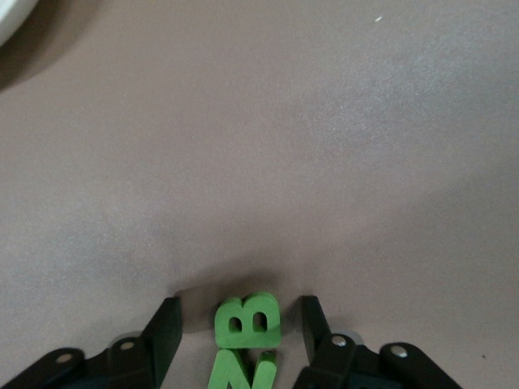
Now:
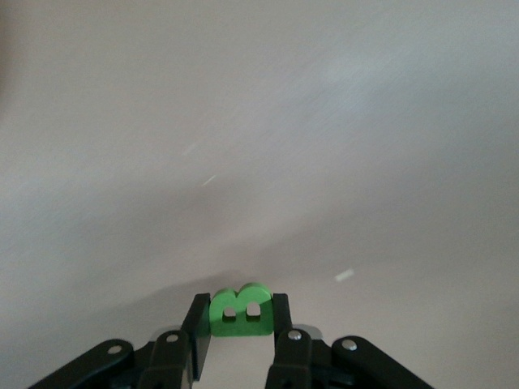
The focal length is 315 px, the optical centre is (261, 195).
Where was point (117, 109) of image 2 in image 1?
out of view
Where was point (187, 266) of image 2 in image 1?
[350, 145]
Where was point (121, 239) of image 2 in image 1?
[264, 117]
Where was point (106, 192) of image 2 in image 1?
[243, 58]
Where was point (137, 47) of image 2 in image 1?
out of view
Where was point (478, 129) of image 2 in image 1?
out of view
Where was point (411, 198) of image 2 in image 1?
out of view
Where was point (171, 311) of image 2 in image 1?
[333, 208]
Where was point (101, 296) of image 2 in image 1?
[245, 192]
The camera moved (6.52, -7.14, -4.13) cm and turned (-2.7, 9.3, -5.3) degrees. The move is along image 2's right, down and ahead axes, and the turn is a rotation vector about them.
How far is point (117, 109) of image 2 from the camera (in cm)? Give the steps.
Match in image 1: out of view, so can't triangulate
Depth ≈ 18.0 cm
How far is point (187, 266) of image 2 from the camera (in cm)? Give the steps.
Match in image 1: (350, 145)
Lens distortion: small
With the camera's turn undone = (350, 145) rotated by (2.7, -9.3, 5.3) degrees = (302, 137)
Parallax in y = 137 - 266 = -129 px
Pixels from centre = 137 - 195 = -58 px
Depth = (focal length × move down - pixels from centre × move ahead) / parallax = (315 × (-7.14) - (-58) × (-4.13)) / (-129) = (-2249.1 - 239.54) / (-129) = -2488.64 / (-129) = 19.3 cm
